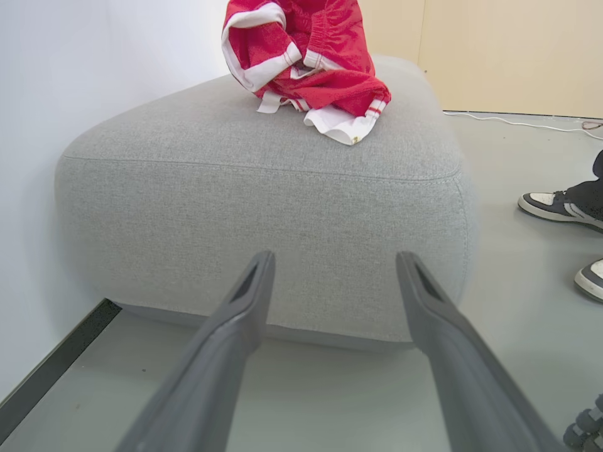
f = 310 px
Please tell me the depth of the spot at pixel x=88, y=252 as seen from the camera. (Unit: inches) 16.4 in
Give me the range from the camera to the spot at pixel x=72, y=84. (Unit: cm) 45.2 cm
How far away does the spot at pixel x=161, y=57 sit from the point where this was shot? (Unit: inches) 23.5 in
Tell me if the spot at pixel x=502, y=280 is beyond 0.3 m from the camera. yep
